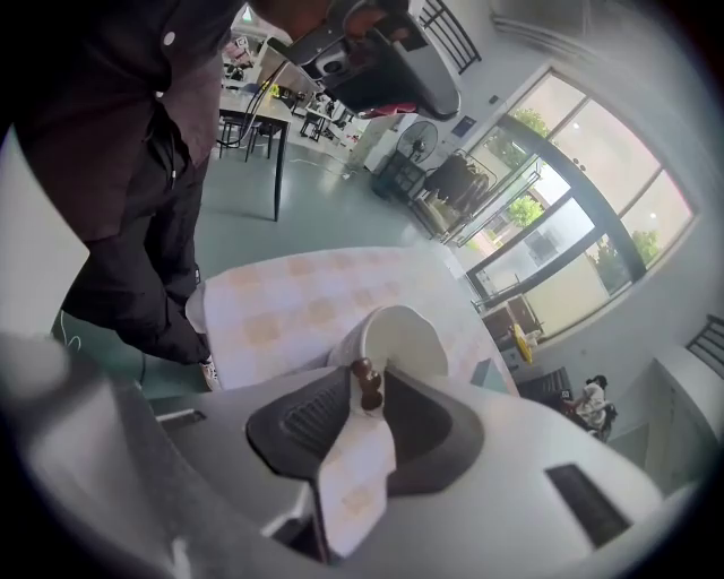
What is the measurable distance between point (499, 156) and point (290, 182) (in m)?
3.561

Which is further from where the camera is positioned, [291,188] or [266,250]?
[291,188]

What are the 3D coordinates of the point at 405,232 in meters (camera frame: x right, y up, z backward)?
(0.622, 0.851, -2.590)

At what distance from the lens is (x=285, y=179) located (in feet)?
6.163

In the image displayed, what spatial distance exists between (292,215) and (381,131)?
287.8 cm

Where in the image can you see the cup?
(406, 336)

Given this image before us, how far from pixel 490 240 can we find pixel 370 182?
2604 millimetres

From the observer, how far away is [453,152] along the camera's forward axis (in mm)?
2554

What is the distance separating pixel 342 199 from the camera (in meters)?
2.225

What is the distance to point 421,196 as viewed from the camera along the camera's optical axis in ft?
11.212

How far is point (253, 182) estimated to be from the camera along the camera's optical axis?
5.111ft

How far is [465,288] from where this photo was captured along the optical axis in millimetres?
2570

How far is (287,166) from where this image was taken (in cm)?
208.6

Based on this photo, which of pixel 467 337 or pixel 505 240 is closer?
pixel 467 337

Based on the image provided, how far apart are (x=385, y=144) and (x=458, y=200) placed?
2.114 metres

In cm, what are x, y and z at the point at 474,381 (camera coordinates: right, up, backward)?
(20.2, -17.8, -26.2)

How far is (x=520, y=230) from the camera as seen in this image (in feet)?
7.284

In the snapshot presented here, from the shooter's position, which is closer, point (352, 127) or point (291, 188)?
point (291, 188)
